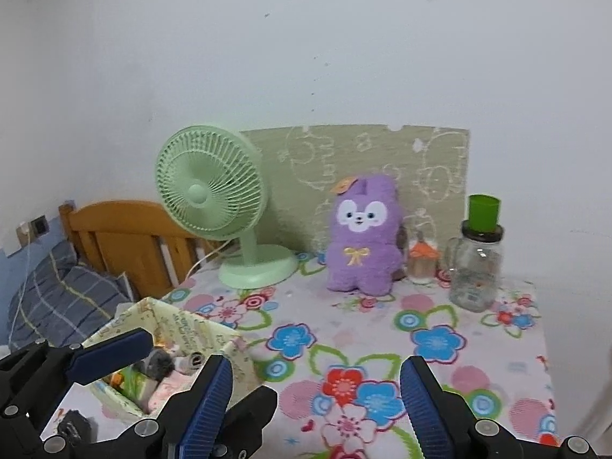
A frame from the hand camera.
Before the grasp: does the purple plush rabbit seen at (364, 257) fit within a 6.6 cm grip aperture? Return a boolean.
False
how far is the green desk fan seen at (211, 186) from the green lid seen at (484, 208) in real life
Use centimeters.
approx 42.5 cm
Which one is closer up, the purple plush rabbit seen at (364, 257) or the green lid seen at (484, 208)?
The green lid is nearer the lens.
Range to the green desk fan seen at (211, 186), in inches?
Somewhere near 19.8 in.
